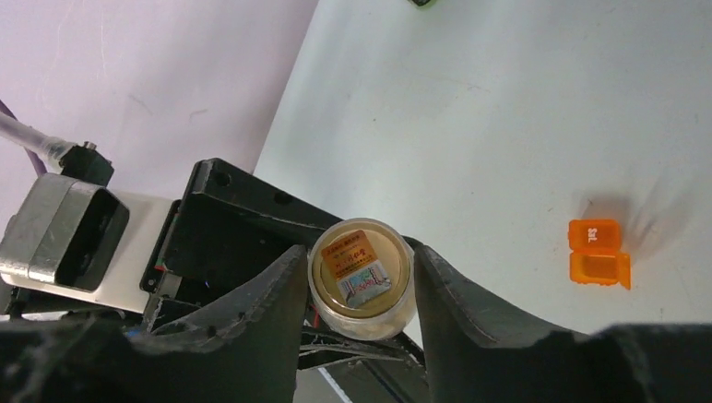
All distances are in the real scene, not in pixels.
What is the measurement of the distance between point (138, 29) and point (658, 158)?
2.233 ft

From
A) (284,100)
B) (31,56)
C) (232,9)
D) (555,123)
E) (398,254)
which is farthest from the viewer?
(284,100)

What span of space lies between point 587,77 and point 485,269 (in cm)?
22.3

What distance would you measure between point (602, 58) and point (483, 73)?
0.125 metres

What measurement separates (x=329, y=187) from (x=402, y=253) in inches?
19.02

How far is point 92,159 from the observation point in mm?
170

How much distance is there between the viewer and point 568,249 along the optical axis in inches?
15.10

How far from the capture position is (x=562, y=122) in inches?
15.77

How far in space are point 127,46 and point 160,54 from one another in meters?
0.047

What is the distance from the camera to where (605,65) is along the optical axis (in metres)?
0.380

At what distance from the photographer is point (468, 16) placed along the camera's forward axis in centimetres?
48.9

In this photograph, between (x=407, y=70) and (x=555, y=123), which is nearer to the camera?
(x=555, y=123)

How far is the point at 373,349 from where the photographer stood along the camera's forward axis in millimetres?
195

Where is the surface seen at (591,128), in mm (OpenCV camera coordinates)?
(230, -71, 381)

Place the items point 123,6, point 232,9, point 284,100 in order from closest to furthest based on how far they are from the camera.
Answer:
1. point 123,6
2. point 232,9
3. point 284,100

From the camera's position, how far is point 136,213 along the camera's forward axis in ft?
0.657

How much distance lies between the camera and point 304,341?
0.642ft

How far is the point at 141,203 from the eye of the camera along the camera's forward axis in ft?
0.665

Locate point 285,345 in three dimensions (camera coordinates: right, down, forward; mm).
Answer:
(-19, 39, 107)

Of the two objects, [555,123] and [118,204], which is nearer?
[118,204]

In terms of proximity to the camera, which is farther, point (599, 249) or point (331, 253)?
point (599, 249)

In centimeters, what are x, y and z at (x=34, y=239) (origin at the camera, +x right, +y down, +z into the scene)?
(-12.3, 1.4, 15.2)

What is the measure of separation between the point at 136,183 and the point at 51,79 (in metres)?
0.200
